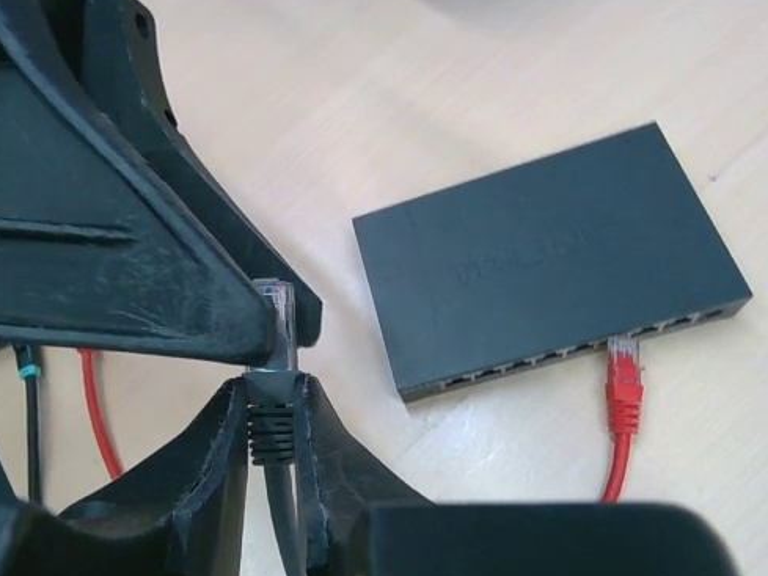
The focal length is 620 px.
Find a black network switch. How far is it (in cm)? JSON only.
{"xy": [552, 278], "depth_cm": 29.0}
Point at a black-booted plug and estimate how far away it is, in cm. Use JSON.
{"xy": [274, 386], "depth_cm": 14.4}
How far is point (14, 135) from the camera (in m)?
0.133
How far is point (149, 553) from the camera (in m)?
0.049
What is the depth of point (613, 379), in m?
0.275
